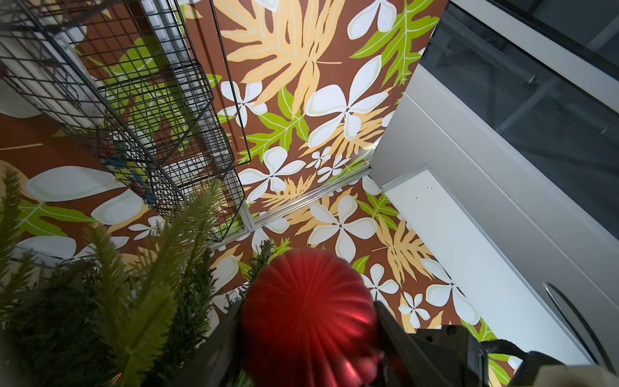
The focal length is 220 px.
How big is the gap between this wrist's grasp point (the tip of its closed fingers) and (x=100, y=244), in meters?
0.124

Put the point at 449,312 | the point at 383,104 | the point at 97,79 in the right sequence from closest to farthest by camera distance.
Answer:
the point at 97,79 < the point at 383,104 < the point at 449,312

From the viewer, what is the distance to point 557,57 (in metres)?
1.097

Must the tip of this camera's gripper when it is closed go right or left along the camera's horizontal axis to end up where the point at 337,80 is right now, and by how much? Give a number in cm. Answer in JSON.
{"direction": "right", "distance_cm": 6.5}

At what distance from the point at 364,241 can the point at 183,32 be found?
74.6 centimetres

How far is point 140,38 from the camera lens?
0.269 m

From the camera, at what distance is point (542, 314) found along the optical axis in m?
0.764

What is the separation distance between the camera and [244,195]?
611 millimetres

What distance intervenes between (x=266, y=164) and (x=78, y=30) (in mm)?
390

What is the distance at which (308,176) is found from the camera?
761 mm

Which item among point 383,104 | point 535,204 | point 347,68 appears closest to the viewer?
point 347,68

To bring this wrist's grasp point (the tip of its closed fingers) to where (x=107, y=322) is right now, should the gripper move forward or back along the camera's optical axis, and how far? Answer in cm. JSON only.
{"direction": "forward", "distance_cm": 1.8}

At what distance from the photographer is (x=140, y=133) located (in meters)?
0.360

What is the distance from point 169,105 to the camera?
345mm

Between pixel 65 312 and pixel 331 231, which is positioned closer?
pixel 65 312

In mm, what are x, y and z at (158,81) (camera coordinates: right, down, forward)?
(-216, -148, 313)

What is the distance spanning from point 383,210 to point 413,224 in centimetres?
12.6

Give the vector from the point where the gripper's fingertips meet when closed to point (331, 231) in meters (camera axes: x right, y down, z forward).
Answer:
(0.092, 0.093, 0.731)

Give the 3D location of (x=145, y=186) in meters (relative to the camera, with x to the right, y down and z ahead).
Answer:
(-0.206, -0.005, 0.277)

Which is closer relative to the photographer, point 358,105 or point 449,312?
point 358,105

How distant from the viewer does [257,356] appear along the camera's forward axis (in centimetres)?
6.9

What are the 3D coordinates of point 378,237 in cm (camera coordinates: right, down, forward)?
(26.9, 16.4, 81.7)

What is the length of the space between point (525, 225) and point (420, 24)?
68.98 inches

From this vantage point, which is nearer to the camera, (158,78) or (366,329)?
(366,329)

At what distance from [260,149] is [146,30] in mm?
294

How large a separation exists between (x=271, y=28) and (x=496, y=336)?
1.031 metres

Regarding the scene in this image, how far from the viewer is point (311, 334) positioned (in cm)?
6.8
